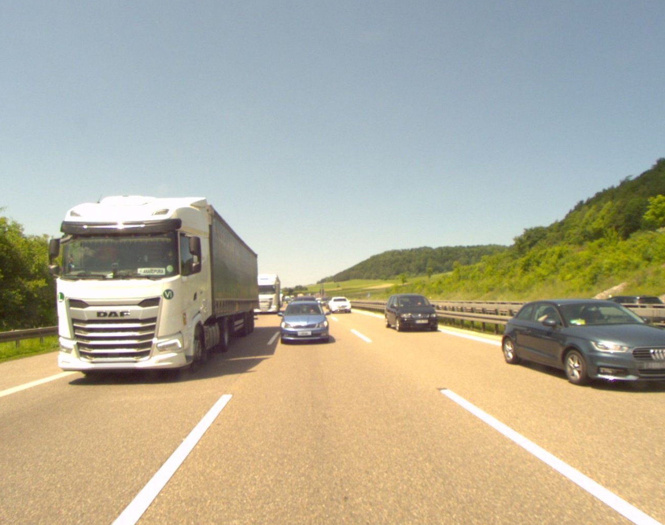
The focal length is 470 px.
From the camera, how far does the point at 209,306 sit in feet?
37.0

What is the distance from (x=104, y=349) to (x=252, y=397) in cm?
293

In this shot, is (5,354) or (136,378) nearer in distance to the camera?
(136,378)

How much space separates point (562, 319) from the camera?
34.9 feet

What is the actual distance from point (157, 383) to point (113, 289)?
7.14 feet

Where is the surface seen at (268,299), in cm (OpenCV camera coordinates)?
(-654, 377, 4635)

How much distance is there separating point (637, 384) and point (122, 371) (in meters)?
9.15

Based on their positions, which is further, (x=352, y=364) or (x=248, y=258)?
(x=248, y=258)

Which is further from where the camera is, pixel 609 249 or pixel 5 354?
pixel 609 249

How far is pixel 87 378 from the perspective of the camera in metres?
8.40

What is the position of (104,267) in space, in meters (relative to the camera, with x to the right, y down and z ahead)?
(-4.95, 0.11, 9.86)

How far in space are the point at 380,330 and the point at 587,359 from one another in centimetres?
1468

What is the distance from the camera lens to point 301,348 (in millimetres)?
15228

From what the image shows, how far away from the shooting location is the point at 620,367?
7.24 meters

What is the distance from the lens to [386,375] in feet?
31.7

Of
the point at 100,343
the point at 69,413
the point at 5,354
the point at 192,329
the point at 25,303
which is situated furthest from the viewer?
the point at 25,303

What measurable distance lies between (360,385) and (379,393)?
2.45ft

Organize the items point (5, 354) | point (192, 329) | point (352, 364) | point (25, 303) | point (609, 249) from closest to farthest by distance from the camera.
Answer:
point (192, 329), point (352, 364), point (5, 354), point (25, 303), point (609, 249)

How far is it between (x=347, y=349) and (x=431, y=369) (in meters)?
4.61

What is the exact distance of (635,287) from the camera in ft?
151

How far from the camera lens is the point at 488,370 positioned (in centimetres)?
998

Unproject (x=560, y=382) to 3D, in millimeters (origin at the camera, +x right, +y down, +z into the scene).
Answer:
(3820, 2056, 7995)

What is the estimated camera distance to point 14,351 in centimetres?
1352
